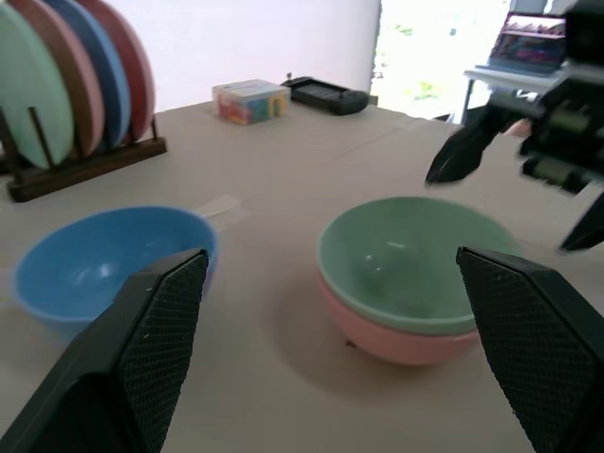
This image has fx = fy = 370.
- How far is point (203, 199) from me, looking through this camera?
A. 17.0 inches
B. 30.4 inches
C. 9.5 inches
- A. 17.0 inches
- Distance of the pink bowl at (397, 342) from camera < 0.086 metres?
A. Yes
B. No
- B. No
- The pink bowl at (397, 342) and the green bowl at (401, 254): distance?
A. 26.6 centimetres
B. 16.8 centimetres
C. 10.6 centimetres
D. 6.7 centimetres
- C. 10.6 centimetres
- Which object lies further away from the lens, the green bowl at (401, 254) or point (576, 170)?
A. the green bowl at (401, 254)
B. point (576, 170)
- A. the green bowl at (401, 254)
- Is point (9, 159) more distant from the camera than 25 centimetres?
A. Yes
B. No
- A. Yes
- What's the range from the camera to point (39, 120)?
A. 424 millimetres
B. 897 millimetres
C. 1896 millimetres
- A. 424 millimetres
